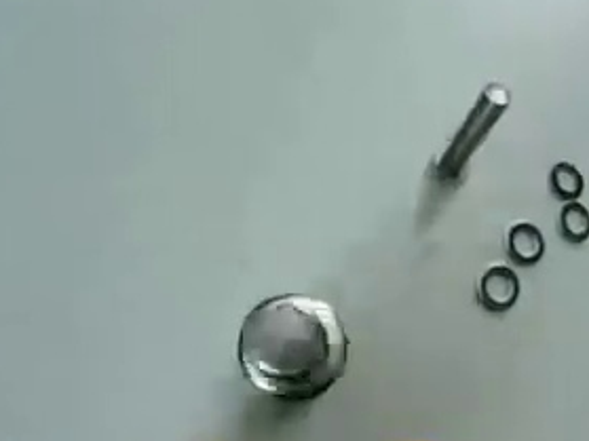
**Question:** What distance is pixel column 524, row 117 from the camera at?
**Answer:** 19.0 centimetres

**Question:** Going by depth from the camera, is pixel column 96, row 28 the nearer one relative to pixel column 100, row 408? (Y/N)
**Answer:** N

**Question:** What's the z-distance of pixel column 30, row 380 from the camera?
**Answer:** 15.9 centimetres

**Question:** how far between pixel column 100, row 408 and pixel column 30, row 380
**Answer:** 3.7 centimetres

